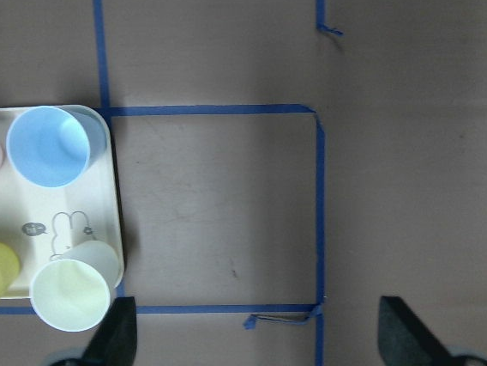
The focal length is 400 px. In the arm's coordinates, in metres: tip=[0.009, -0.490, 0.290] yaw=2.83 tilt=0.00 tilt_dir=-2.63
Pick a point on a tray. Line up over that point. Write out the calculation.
Tray: at (42, 222)
Spot straight below the gripper: (242, 182)
Gap right in the image ≈ -0.235 m
Gap up in the image ≈ -0.040 m
Image right, in the arm's axes = (cos(yaw), sin(yaw)) = (cos(2.83), sin(2.83)) = (-0.952, 0.307)
Image up, in the arm's axes = (-sin(yaw), cos(yaw)) = (-0.307, -0.952)
Move = gap right · image right + gap up · image up = -0.235 · (-0.952, 0.307) + (-0.040) · (-0.307, -0.952) = (0.236, -0.034) m
Goal = tip + move = (0.009, -0.490) + (0.236, -0.034) = (0.245, -0.524) m
Length of the move = √(0.236² + (-0.034)²) = 0.238 m
Lined up to begin with (within 0.02 m)? 0.238 ≥ 0.02, so no
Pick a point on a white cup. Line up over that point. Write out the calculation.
White cup: at (72, 288)
Spot straight below the gripper: (242, 182)
Gap right in the image ≈ -0.187 m
Gap up in the image ≈ -0.102 m
Image right, in the arm's axes = (cos(yaw), sin(yaw)) = (cos(2.83), sin(2.83)) = (-0.952, 0.307)
Image up, in the arm's axes = (-sin(yaw), cos(yaw)) = (-0.307, -0.952)
Move = gap right · image right + gap up · image up = -0.187 · (-0.952, 0.307) + (-0.102) · (-0.307, -0.952) = (0.209, 0.040) m
Goal = tip + move = (0.009, -0.490) + (0.209, 0.040) = (0.218, -0.450) m
Length of the move = √(0.209² + 0.040²) = 0.213 m
Lined up to begin with (within 0.02 m)? 0.213 ≥ 0.02, so no
